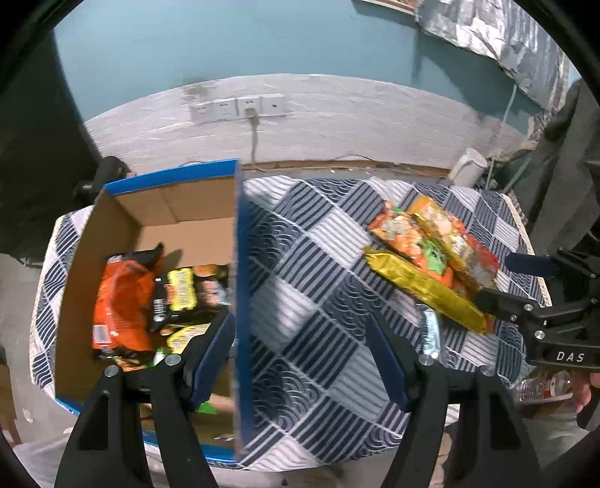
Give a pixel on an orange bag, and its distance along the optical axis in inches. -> <120, 304>, 7.9 inches
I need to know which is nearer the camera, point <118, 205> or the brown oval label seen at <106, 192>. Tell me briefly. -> I don't see any brown oval label in this image.
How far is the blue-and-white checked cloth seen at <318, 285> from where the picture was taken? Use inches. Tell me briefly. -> It's 11.2 inches away.
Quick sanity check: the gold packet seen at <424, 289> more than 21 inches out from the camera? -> no
